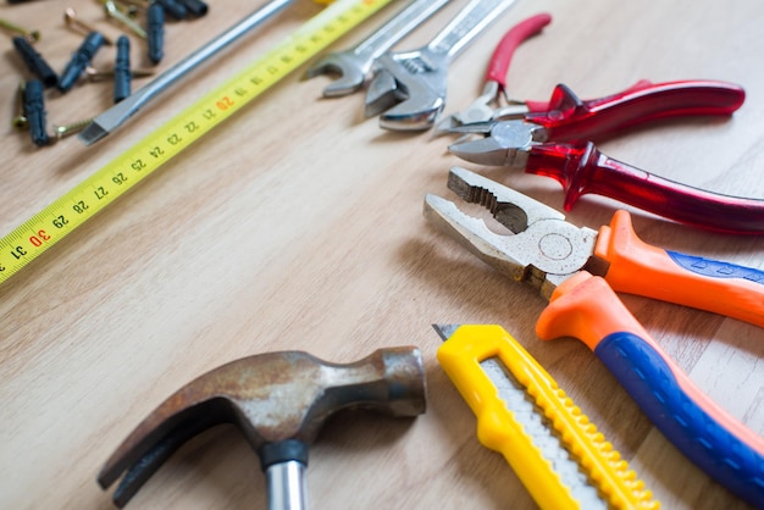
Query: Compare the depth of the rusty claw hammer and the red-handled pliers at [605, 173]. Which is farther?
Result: The red-handled pliers is the farther one.
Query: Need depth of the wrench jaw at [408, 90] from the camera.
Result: That's 370 mm.
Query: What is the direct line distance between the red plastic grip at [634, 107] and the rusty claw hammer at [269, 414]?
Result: 188 mm
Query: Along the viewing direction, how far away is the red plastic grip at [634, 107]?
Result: Maybe 348 mm.
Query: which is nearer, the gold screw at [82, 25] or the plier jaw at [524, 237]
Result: The closer one is the plier jaw.
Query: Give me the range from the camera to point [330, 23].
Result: I'd estimate 403 mm.
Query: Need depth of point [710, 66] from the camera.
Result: It's about 387 mm away.
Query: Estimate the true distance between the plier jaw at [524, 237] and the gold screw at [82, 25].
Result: Best guess: 244 mm.
